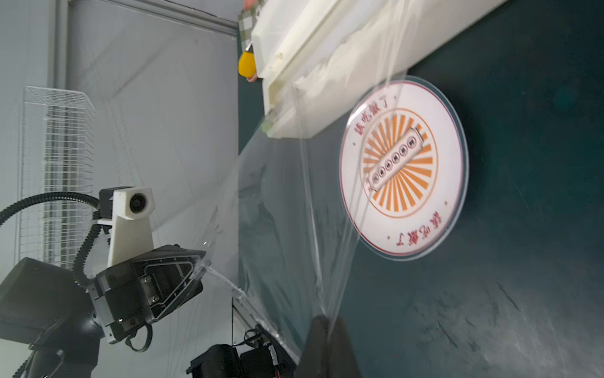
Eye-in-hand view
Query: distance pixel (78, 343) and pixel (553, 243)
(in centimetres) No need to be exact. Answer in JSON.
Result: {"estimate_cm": 46}
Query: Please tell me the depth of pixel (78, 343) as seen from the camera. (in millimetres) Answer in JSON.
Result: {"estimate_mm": 330}
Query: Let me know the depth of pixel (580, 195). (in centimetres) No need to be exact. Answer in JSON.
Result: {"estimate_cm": 18}
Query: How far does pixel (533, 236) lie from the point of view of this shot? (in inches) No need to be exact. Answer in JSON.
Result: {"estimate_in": 8}
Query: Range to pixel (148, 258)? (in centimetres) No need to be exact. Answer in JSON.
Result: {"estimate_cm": 30}
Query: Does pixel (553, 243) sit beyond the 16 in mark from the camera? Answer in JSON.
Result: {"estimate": false}
